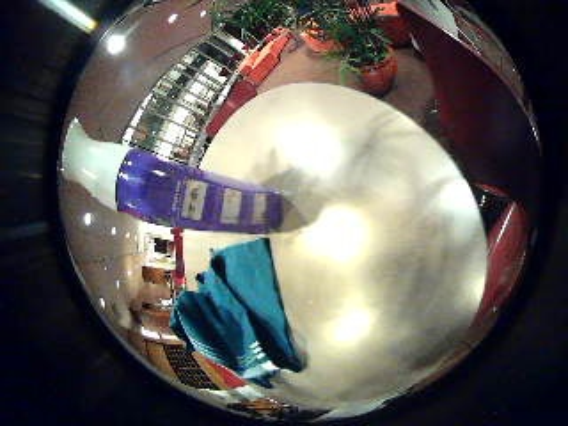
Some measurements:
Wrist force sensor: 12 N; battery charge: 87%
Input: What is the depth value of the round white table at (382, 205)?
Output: 0.083 m.
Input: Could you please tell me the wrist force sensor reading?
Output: The wrist force sensor reads 12 N.
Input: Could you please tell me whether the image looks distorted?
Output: Yes, it has a strong fisheye distortion with dark edges around a circular view.
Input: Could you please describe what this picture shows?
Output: A fisheye view shows a pale round table with a purple and white bottle and a teal cloth, with potted plants and red furniture in the room around it.
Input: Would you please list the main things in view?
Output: Purple and white bottle, teal cloth, pale table, potted plants, red chairs
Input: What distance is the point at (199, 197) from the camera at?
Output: 0.066 m.
